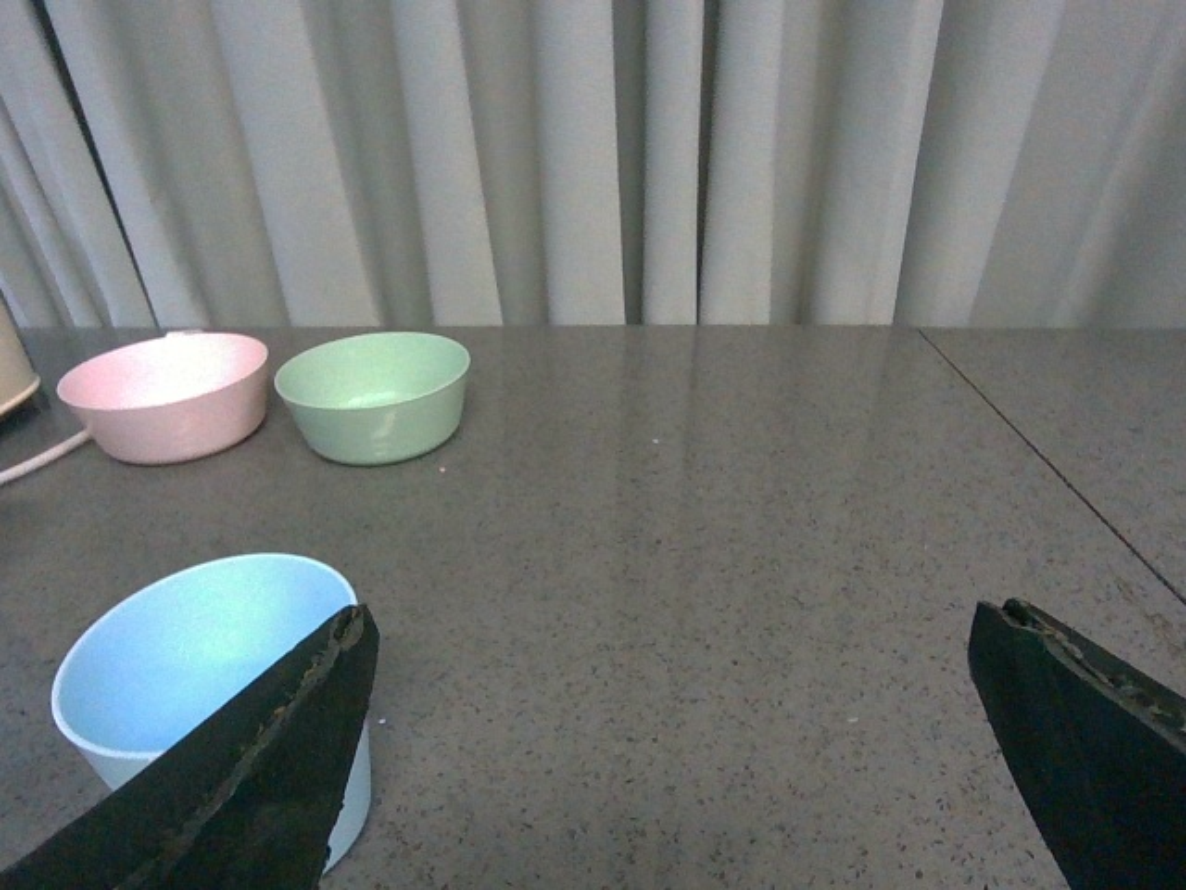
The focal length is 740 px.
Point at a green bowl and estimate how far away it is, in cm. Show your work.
Position in the image: (347, 416)
Opposite edges: (289, 409), (464, 387)
Apparent size = sqrt((464 - 289)**2 + (409 - 387)**2) = 176 px
True size ~ 10.1 cm
Depth = focal length * true size / apparent size = 740 * 10.1 / 176 = 42.5 cm
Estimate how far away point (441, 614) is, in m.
0.331
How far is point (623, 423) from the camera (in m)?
0.490
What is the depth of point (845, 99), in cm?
57.4
